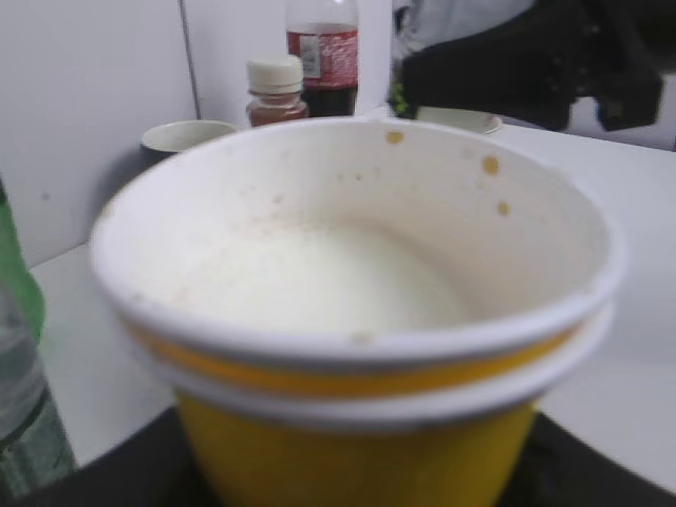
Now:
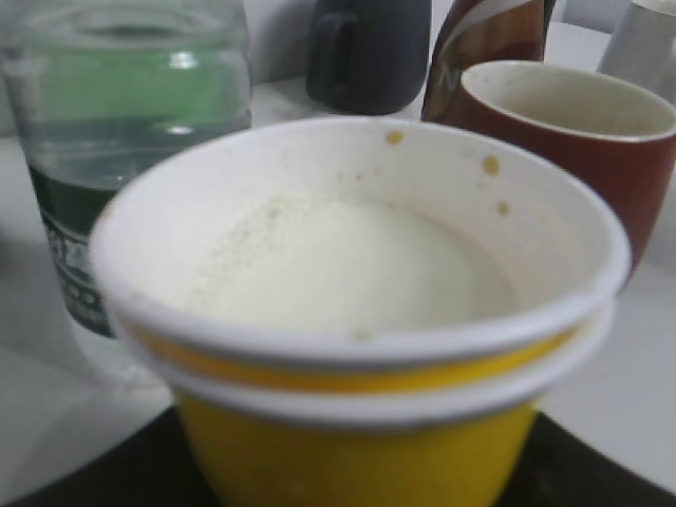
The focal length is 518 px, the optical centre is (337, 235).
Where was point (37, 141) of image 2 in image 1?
out of view
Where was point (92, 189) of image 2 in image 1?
out of view
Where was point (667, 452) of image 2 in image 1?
out of view
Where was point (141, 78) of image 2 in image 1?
out of view
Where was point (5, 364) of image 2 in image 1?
out of view
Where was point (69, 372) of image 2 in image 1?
out of view
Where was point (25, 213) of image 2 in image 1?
out of view
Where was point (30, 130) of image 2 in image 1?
out of view
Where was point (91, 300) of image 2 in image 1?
out of view
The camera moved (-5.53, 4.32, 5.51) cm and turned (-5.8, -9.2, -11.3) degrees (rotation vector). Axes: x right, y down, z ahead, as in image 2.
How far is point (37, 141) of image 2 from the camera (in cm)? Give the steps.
In image 1: out of view, so can't triangulate
Depth by eye ≈ 12.2 cm
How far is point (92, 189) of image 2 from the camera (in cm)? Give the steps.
In image 1: out of view, so can't triangulate
Depth by eye ≈ 12.3 cm
